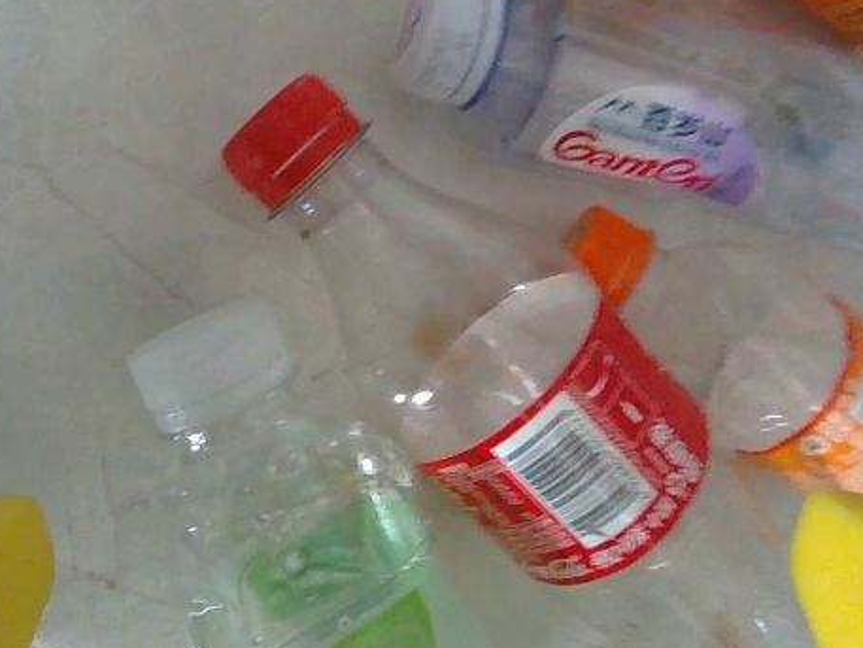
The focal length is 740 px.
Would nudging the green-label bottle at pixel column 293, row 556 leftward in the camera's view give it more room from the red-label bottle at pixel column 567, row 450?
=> yes
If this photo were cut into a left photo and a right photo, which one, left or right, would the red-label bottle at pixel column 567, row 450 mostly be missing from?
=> left
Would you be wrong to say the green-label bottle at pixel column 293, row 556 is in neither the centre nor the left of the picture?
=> yes
